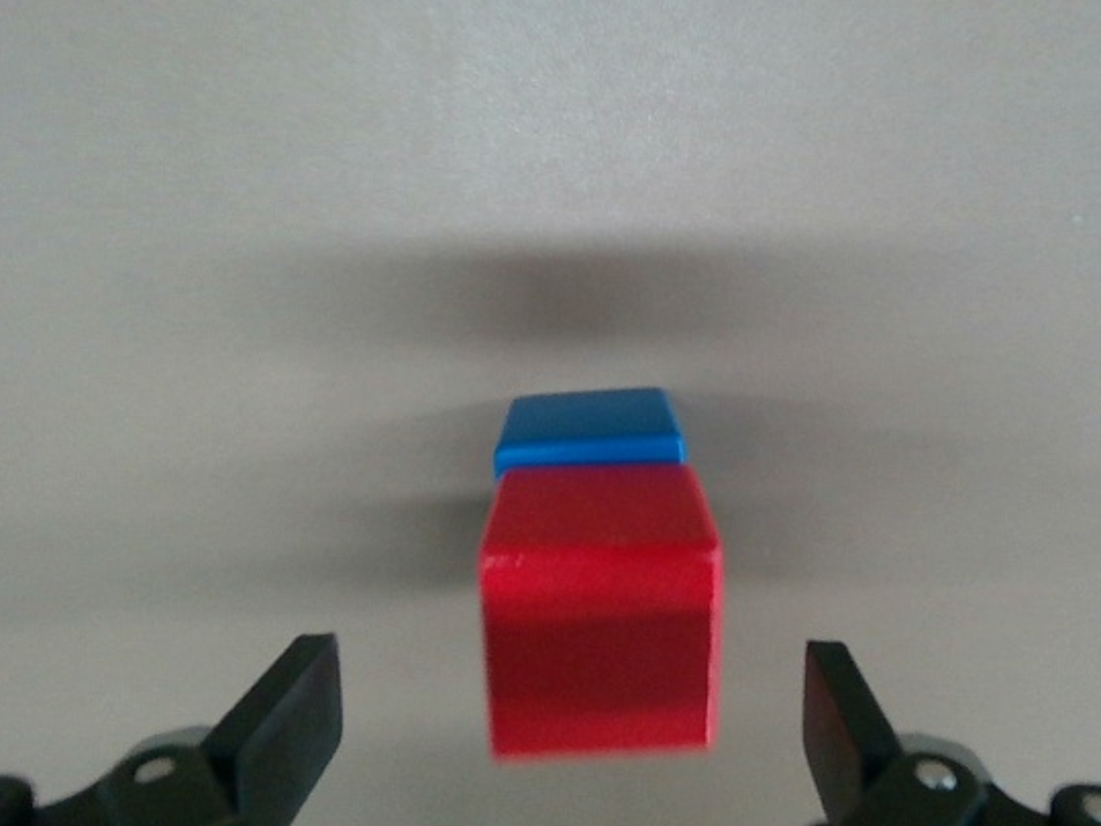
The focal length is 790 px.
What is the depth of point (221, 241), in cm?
23.2
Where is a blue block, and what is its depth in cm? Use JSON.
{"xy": [590, 429], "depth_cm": 21.6}
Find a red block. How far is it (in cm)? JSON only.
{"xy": [600, 633], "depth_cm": 16.3}
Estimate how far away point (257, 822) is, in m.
0.12
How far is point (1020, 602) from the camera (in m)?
0.28
